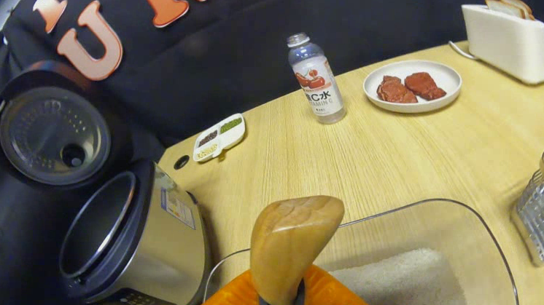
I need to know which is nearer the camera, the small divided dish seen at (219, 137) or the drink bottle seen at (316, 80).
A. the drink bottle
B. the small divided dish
A
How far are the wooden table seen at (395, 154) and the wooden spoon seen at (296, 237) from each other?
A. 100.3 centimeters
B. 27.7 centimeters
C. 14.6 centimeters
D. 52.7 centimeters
B
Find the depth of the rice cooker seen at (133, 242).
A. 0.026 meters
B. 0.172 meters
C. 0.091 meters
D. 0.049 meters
B
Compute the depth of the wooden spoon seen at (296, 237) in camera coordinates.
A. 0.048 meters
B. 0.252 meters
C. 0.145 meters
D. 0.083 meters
D
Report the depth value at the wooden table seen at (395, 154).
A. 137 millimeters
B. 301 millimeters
B
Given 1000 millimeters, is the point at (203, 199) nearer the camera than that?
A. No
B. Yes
B
